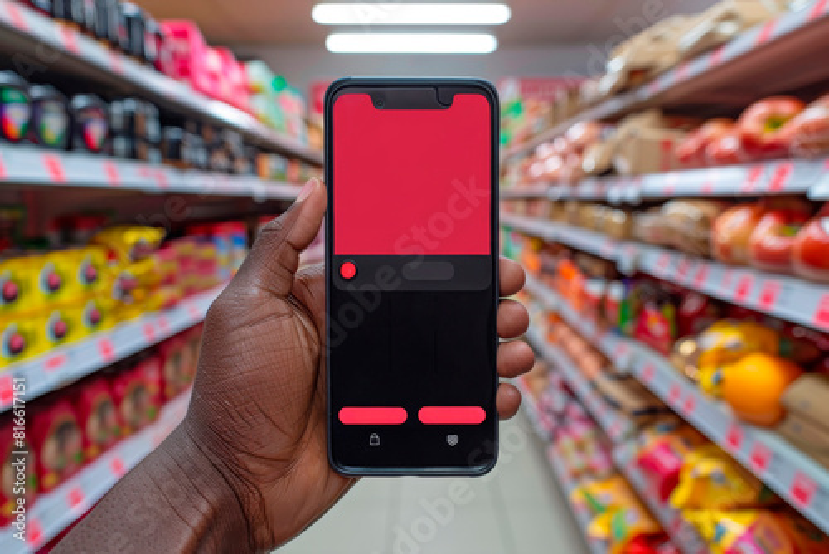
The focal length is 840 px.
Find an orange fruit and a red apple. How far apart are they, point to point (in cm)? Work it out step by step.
Orange fruit: at (758, 387), depth ≈ 111.9 cm
Red apple: at (776, 239), depth ≈ 111.6 cm
Offset in the image plane ≈ 19.8 cm
Depth offset = 111.9 − 111.6 = 0.3 cm
Total distance = √(offset in the image plane² + depth offset²) = √(19.8² + 0.3²) = 19.8 cm
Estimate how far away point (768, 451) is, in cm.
108.5
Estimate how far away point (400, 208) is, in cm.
85.6
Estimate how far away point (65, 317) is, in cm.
121.0
